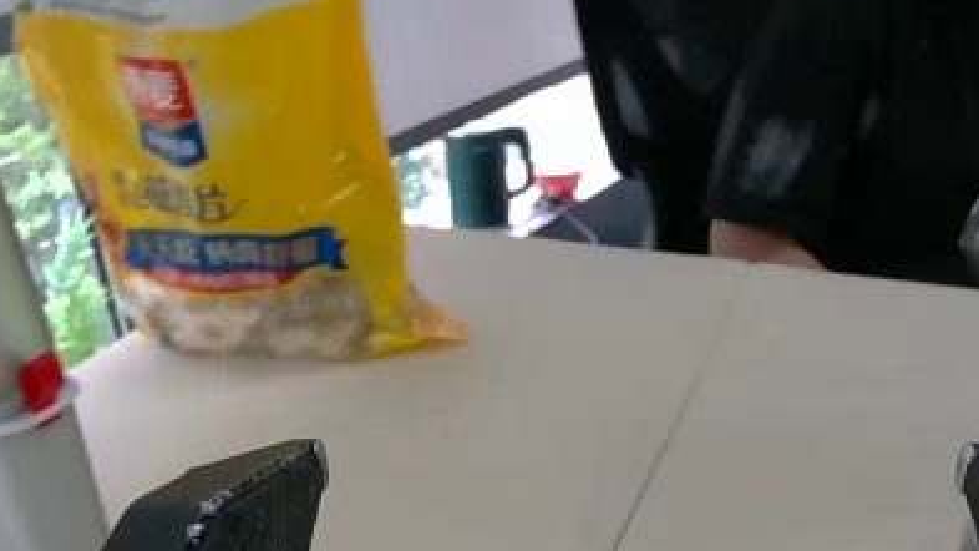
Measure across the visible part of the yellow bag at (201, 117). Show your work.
Physical size ≈ 18.4 cm
Endpoints: (68, 155), (368, 70)
Size in pixels = √((368 − 68)² + (155 − 70)²) = 312 px
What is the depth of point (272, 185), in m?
0.544
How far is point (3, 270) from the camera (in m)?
0.386
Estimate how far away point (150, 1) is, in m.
0.503
